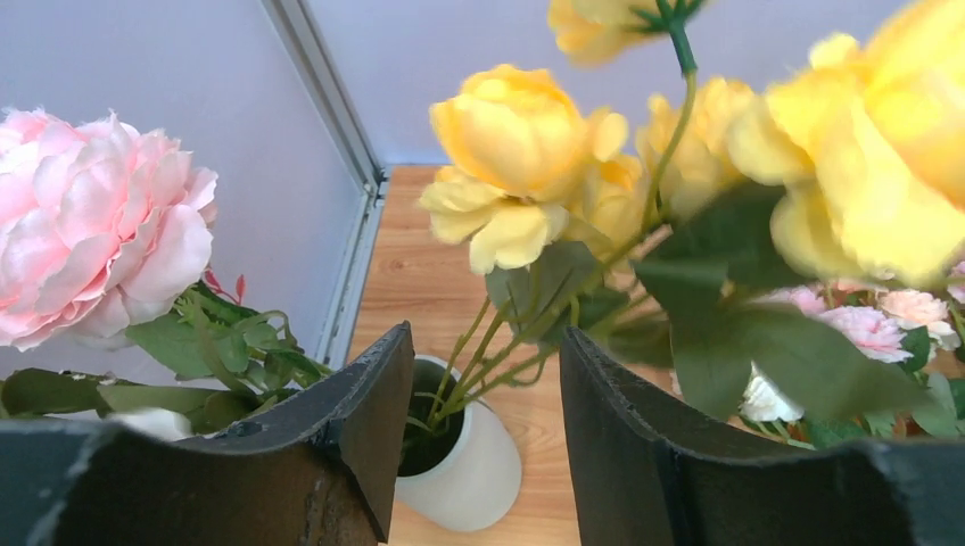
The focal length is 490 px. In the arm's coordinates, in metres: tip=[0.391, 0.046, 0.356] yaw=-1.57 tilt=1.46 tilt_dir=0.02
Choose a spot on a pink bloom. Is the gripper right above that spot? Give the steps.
Pink bloom: at (108, 211)
Spot straight below the gripper: (536, 501)
Error right in the image: about -0.098 m
Error up in the image: about 0.020 m
Image right, in the arm's axes = (cos(yaw), sin(yaw)) = (cos(-1.57), sin(-1.57)) = (0.001, -1.000)
Image up, in the arm's axes = (-sin(yaw), cos(yaw)) = (1.000, 0.001)
Move = error right * image right + error up * image up = -0.098 * (0.001, -1.000) + 0.020 * (1.000, 0.001) = (0.020, 0.098) m
Target = tip + move = (0.391, 0.046) + (0.020, 0.098) = (0.411, 0.144) m
Length of the move = sqrt(0.020^2 + 0.098^2) = 0.100 m
Lined up (within 0.02 m)? 0.100 >= 0.02, so no
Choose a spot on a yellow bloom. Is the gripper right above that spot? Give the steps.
Yellow bloom: at (849, 133)
Spot straight below the gripper: (536, 501)
Error right in the image: about 0.084 m
Error up in the image: about 0.017 m
Image right, in the arm's axes = (cos(yaw), sin(yaw)) = (cos(-1.57), sin(-1.57)) = (0.001, -1.000)
Image up, in the arm's axes = (-sin(yaw), cos(yaw)) = (1.000, 0.001)
Move = error right * image right + error up * image up = 0.084 * (0.001, -1.000) + 0.017 * (1.000, 0.001) = (0.017, -0.084) m
Target = tip + move = (0.391, 0.046) + (0.017, -0.084) = (0.408, -0.038) m
Length of the move = sqrt(0.017^2 + (-0.084)^2) = 0.086 m
Lined up (within 0.02 m)? 0.086 >= 0.02, so no
